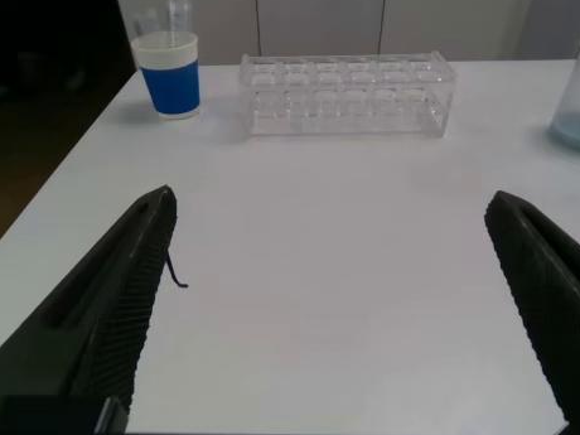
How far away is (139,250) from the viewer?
0.309ft

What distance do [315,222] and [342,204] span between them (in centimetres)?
3.6

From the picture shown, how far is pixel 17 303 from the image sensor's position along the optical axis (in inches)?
12.16

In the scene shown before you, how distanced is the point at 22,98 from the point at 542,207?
2.76m

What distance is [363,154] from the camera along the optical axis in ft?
1.48

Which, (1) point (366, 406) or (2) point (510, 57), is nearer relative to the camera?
(1) point (366, 406)

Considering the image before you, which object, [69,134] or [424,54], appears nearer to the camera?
[424,54]

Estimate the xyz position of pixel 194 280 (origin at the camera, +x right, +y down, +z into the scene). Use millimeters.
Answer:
(-75, 50, 322)

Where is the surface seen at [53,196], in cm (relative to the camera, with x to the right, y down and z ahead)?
(-23.6, -2.1, 40.7)

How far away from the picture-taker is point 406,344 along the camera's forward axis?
10.86 inches

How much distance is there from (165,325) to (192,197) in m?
0.15

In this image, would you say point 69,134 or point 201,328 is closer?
point 201,328

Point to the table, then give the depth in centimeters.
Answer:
[325, 305], 30.1 centimeters

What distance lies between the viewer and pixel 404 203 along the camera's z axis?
387mm

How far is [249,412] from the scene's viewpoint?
245mm

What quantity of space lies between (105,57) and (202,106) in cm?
271.2

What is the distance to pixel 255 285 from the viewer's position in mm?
317

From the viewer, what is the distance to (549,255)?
9.1 centimetres
